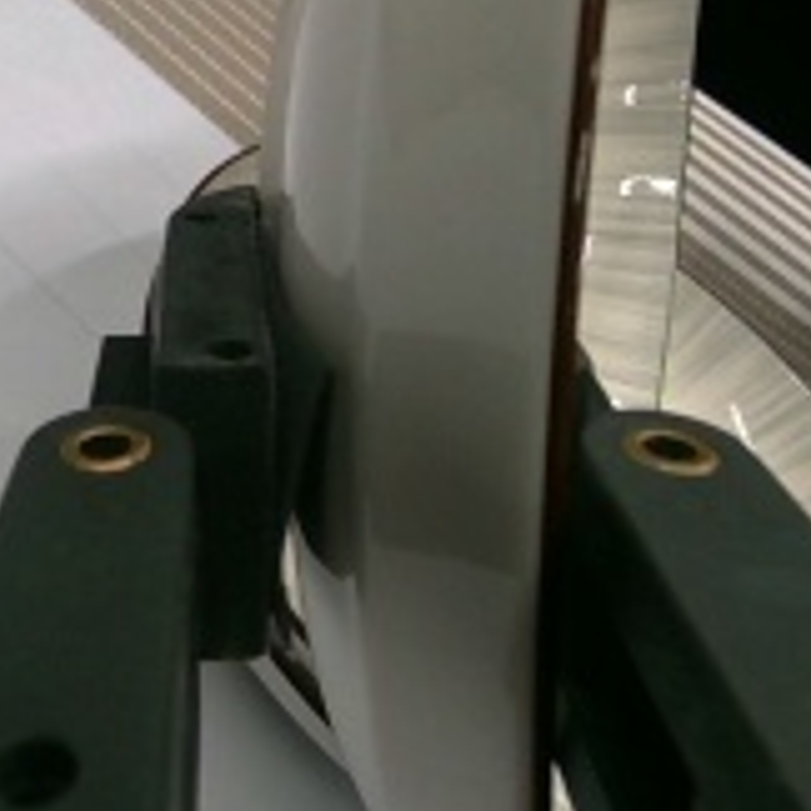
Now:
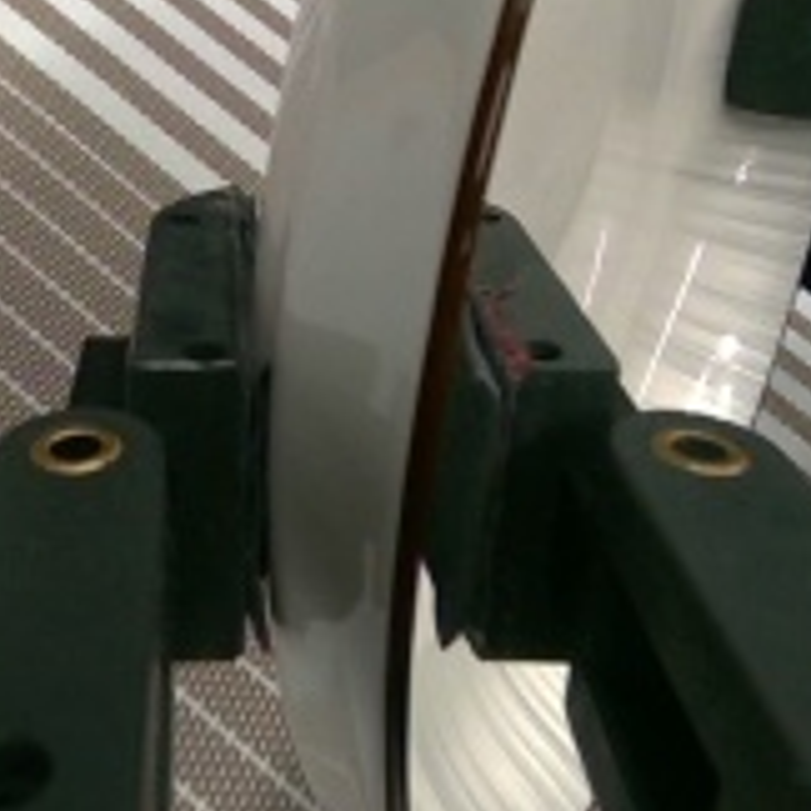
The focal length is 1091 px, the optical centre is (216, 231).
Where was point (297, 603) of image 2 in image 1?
on the gripper
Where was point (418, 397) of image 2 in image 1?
on the gripper
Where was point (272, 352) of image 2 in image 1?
on the gripper
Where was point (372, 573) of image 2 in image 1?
on the gripper
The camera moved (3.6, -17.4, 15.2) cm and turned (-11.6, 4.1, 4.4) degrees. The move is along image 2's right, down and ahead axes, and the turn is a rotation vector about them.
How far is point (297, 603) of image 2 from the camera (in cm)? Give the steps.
Same point in image 1: it moves with the camera, so can't triangulate
Depth by eye ≈ 8.2 cm
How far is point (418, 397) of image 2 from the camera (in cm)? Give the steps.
Same point in image 1: it moves with the camera, so can't triangulate
Depth by eye ≈ 6.8 cm
